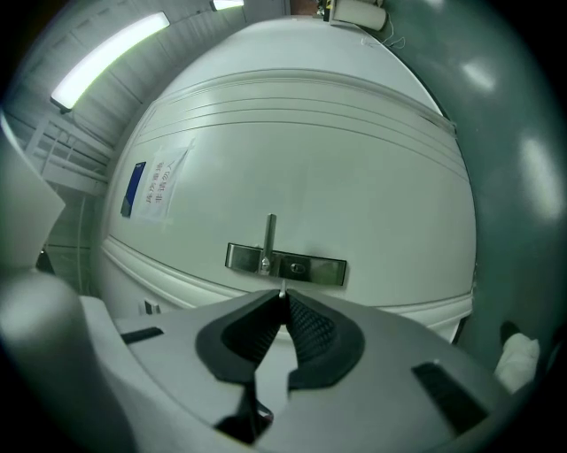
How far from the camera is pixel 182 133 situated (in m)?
0.448

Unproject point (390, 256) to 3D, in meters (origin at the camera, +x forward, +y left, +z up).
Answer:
(0.330, -0.312, -0.093)

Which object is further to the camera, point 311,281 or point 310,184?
point 310,184

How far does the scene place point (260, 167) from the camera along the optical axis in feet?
1.292

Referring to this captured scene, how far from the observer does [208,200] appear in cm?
39.3

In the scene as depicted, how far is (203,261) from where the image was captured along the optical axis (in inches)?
14.53

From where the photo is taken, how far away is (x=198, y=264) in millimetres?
369

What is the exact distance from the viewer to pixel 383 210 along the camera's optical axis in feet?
1.146

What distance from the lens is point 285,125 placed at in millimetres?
410

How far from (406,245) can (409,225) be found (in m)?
0.068

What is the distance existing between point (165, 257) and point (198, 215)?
21.2cm

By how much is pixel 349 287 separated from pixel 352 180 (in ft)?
1.019

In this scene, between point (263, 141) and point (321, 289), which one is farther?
point (263, 141)

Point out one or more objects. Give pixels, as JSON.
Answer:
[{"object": "blue strip", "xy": [134, 188]}]

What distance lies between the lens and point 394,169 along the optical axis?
36.4cm

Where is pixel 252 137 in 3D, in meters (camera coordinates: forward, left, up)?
(0.412, 0.110, 0.304)

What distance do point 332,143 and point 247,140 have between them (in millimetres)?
289
